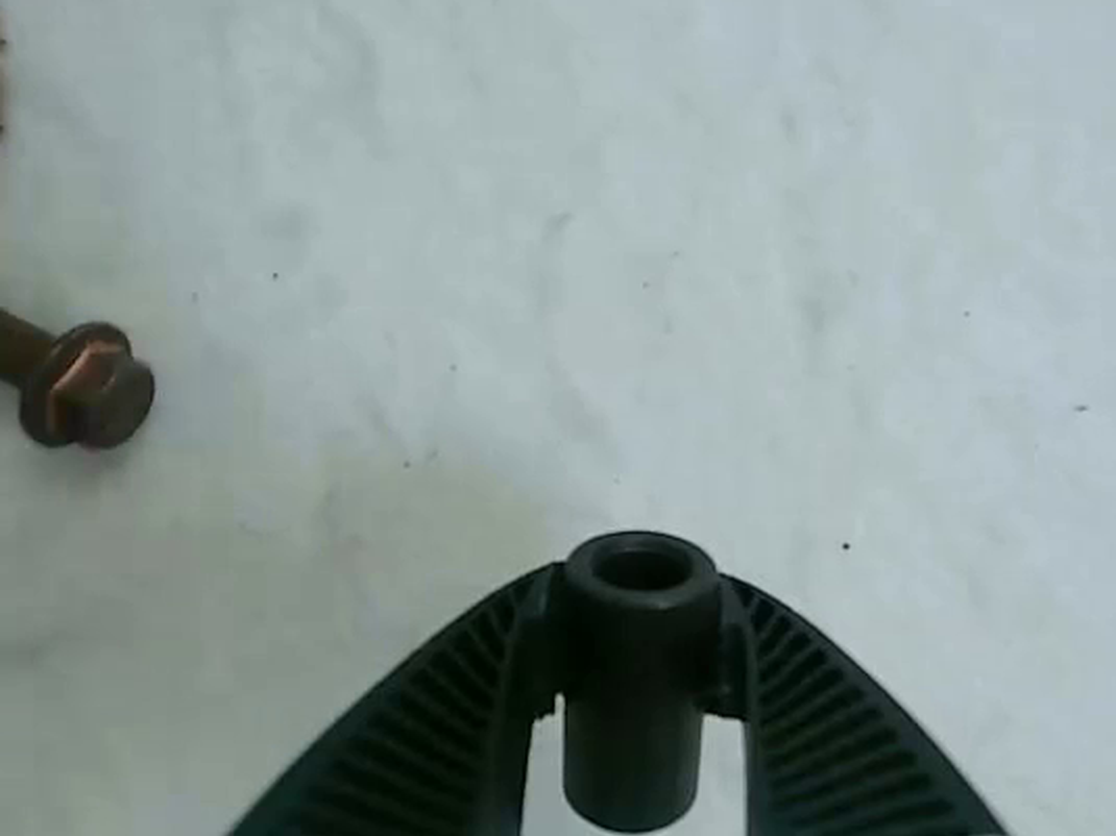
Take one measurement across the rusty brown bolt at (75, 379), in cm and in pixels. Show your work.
True size ~ 1.9 cm
Opposite edges: (72, 444), (78, 327)
Size in the image = sqrt((78 - 72)**2 + (444 - 327)**2) = 117 px
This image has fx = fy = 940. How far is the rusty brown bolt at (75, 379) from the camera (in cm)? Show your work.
Distance from the camera = focal length * true size / size in the image = 940 * 1.9 / 117 = 15.3 cm
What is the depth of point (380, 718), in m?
0.10
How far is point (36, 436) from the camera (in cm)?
14.8
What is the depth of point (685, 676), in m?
0.12
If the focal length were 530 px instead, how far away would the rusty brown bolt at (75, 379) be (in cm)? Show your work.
Distance from the camera = focal length * true size / size in the image = 530 * 1.9 / 117 = 8.6 cm
